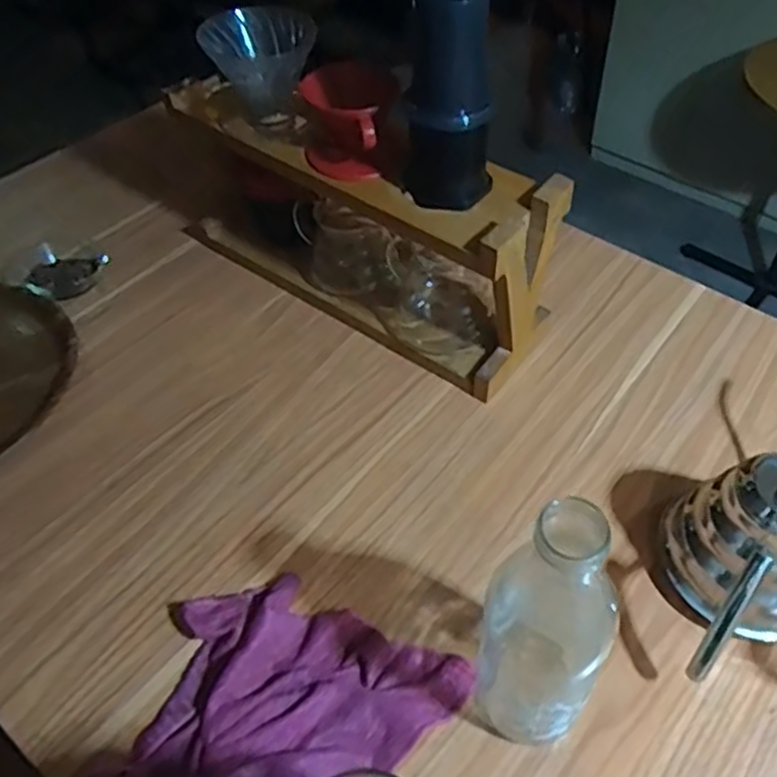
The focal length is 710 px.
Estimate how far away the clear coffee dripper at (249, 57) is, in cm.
73.1
